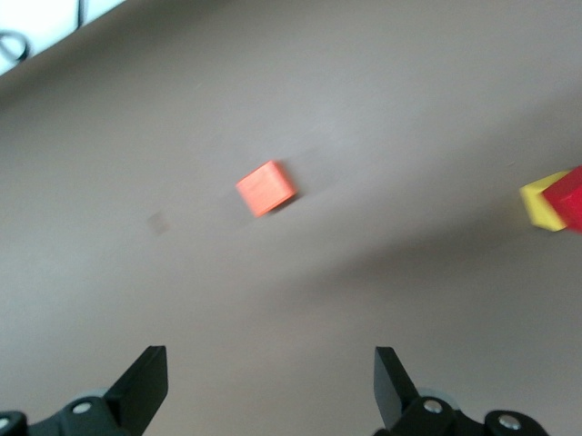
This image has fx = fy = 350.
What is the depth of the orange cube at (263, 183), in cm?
42.5
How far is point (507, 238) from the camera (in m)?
0.429
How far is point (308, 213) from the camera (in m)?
0.464
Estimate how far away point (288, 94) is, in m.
0.443
